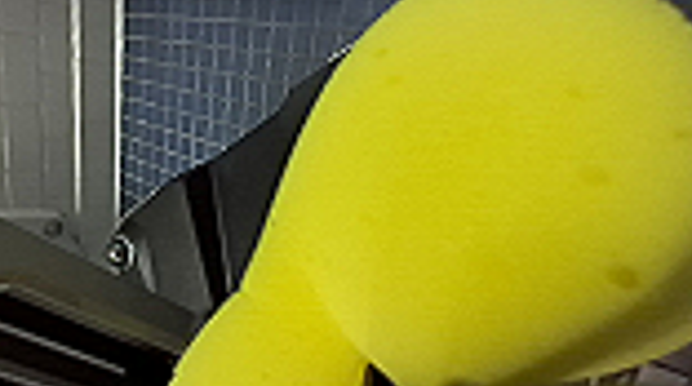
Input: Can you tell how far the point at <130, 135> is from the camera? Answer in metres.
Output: 1.019
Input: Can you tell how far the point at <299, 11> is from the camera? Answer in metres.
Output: 0.689
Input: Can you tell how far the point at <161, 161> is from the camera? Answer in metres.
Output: 0.965
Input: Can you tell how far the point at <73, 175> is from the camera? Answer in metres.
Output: 0.988
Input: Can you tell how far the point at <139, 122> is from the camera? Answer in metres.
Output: 0.988
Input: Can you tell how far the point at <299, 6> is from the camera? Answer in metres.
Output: 0.687
